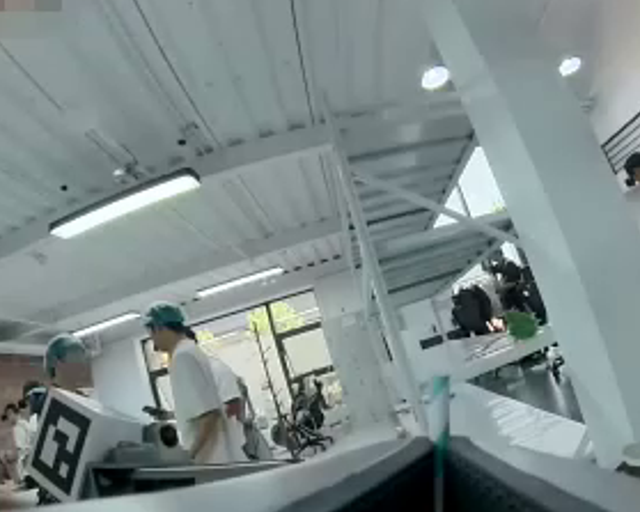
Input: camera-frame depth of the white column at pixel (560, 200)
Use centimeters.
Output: Estimated at 67 cm.
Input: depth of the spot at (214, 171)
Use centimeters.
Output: Estimated at 254 cm.
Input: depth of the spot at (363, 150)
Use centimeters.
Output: Estimated at 123 cm.
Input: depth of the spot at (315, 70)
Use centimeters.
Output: Estimated at 203 cm.
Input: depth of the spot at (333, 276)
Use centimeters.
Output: Estimated at 467 cm.
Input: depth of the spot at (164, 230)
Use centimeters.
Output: Estimated at 349 cm.
